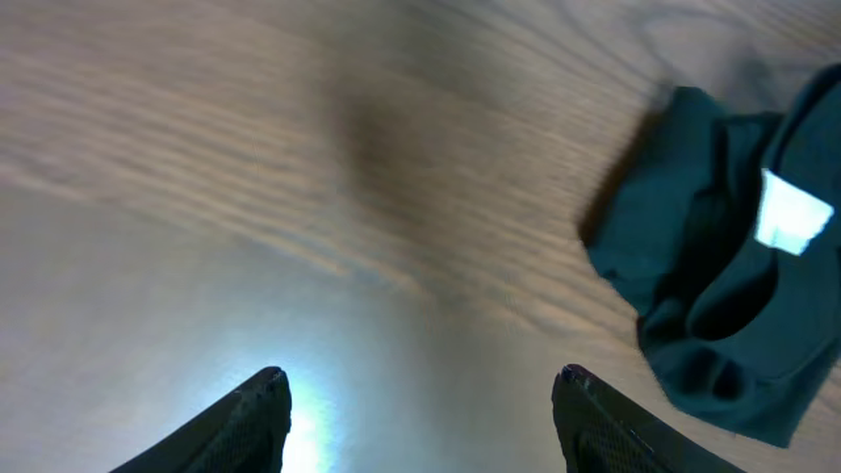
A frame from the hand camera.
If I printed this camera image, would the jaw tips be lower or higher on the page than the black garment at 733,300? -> The jaw tips are lower in the camera image.
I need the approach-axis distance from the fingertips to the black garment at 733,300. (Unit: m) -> 0.144 m or so.
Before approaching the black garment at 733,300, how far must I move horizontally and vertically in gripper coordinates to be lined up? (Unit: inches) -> The gripper should go 7.5 in right and 3.0 in down.
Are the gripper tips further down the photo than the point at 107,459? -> No.
